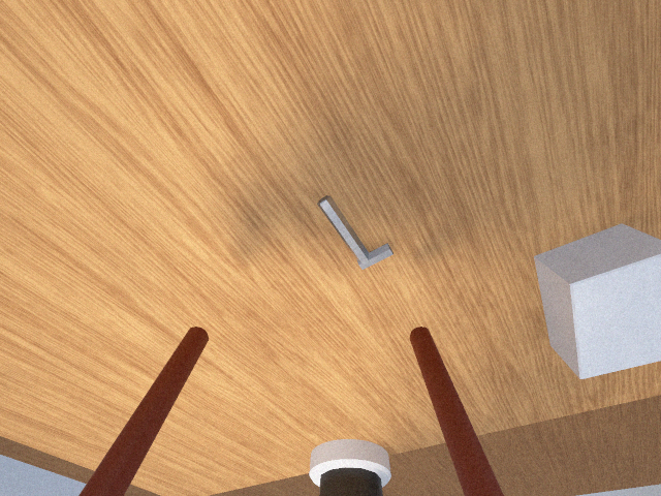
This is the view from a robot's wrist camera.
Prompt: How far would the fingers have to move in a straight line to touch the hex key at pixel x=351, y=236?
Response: approximately 2.1 in

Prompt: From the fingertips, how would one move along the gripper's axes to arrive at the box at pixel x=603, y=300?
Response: right 5.7 in / up 0.2 in / forward 0.7 in

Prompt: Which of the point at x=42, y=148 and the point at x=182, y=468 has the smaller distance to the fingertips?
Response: the point at x=42, y=148

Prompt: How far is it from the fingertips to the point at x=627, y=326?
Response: approximately 6.6 in

